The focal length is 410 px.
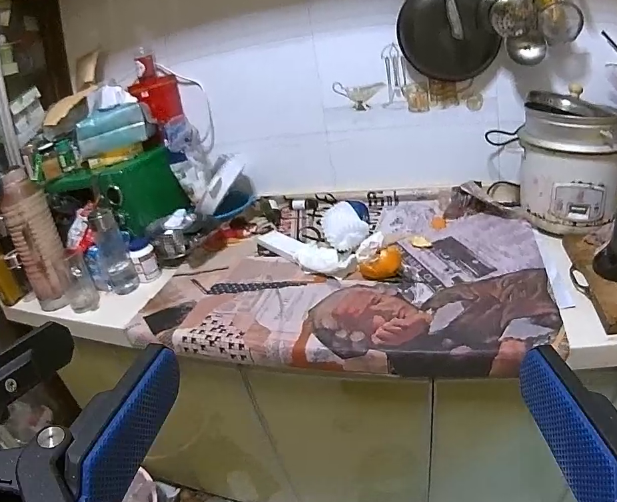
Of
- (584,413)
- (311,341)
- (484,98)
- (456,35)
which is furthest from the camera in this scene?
(484,98)

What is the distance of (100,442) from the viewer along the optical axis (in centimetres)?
7.6

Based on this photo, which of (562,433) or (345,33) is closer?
(562,433)

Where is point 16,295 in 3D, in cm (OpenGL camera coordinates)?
(-76.3, -12.2, -86.4)

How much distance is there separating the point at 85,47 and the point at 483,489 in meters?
1.600

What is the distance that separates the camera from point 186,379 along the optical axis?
0.747 m

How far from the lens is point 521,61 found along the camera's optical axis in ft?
2.313

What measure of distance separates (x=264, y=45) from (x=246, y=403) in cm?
80.9

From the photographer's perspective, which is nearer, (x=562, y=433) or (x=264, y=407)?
(x=562, y=433)

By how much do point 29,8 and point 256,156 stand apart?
94.6 cm

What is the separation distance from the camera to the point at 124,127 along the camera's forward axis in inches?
35.21

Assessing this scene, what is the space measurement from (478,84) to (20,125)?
130.4cm

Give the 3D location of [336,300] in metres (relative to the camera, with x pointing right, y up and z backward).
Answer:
(0.046, -0.083, -0.683)

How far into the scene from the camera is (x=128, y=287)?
83.0cm

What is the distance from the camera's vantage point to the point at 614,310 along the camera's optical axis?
468 mm

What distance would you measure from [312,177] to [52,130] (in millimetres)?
730

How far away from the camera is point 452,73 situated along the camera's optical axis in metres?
0.792

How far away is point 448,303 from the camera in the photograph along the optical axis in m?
0.614

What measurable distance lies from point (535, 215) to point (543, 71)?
0.348 meters

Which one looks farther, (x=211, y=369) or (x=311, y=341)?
(x=211, y=369)

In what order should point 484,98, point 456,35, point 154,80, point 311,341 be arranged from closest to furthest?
point 311,341, point 456,35, point 484,98, point 154,80

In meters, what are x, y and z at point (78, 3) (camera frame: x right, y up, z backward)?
(-0.745, 0.757, -0.963)

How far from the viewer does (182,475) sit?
3.422 ft
